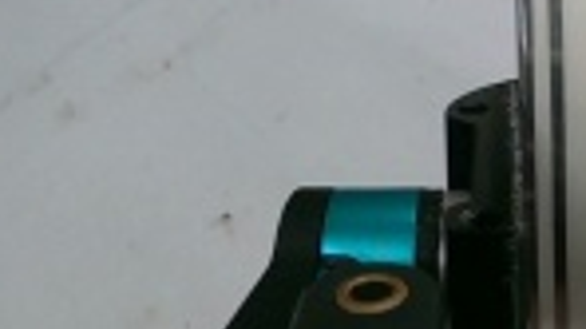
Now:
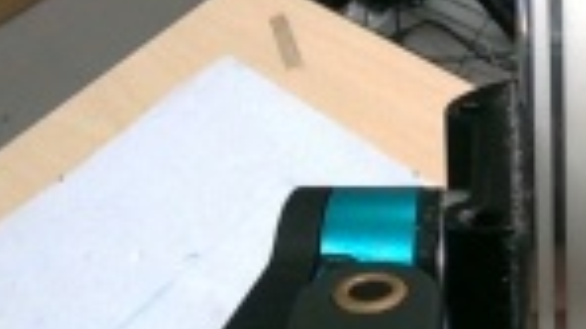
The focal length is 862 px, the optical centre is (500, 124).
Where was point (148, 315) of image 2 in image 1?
out of view
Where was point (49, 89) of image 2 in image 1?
out of view
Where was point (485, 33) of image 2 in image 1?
out of view
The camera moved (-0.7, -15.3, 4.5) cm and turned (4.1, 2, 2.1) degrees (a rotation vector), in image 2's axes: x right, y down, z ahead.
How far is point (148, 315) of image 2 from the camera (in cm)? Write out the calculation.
Same point in image 1: out of view, so can't triangulate
Estimated depth ≈ 45.6 cm
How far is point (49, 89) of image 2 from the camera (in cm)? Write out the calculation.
Same point in image 1: out of view, so can't triangulate
Estimated depth ≈ 165.6 cm
